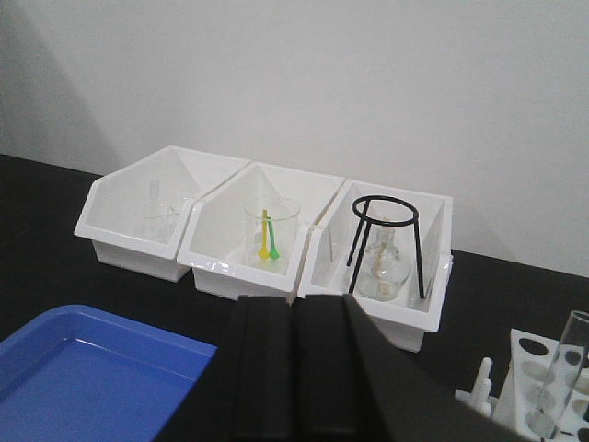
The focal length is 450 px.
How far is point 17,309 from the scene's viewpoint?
560 mm

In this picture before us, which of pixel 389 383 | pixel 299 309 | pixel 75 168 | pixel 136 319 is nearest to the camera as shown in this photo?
pixel 389 383

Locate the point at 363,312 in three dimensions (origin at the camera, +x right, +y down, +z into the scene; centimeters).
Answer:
(1.5, 2.4, 11.0)

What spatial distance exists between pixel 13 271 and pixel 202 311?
0.927 ft

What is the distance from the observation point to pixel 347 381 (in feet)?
0.28

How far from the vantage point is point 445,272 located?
502 millimetres

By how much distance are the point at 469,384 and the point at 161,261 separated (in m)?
0.40

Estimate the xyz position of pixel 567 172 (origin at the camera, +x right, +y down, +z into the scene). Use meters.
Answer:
(0.380, -0.055, 0.660)

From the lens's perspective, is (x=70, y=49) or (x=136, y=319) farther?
(x=70, y=49)

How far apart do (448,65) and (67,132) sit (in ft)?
2.44

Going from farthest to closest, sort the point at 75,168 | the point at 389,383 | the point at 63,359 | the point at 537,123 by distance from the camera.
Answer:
the point at 75,168
the point at 537,123
the point at 63,359
the point at 389,383

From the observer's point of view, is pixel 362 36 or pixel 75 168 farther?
pixel 75 168

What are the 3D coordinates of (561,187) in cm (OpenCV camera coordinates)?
(37.8, -3.5, 67.0)

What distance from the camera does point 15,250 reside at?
67.8cm

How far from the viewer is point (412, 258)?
0.61m

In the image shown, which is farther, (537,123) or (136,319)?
(537,123)

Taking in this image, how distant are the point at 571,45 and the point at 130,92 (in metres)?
0.71

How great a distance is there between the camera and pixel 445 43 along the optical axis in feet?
2.13

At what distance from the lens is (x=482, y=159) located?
69.1 cm

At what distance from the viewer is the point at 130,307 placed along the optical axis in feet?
1.88

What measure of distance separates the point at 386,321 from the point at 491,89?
368 millimetres

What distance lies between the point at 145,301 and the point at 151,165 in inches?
9.57

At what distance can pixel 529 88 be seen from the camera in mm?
636
